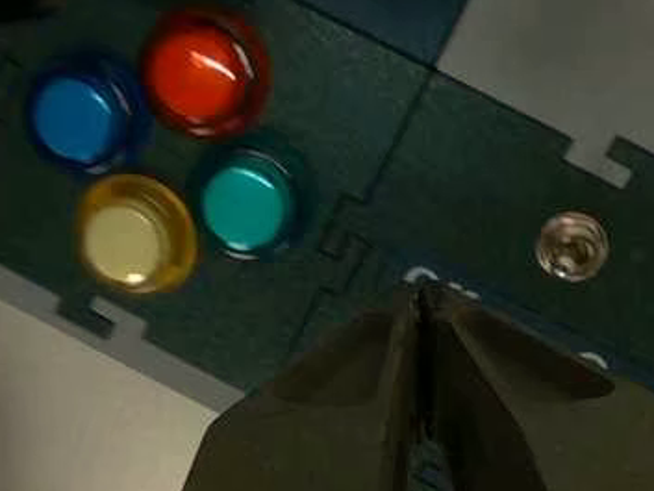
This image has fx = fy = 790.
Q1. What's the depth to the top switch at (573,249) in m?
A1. Roughly 0.195 metres.

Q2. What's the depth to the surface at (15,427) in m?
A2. Roughly 0.344 metres.

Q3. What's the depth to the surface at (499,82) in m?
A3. Roughly 0.186 metres.

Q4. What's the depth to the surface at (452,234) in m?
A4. Roughly 0.200 metres.

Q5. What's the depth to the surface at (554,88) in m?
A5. Roughly 0.184 metres.

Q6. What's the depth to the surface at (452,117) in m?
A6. Roughly 0.191 metres.

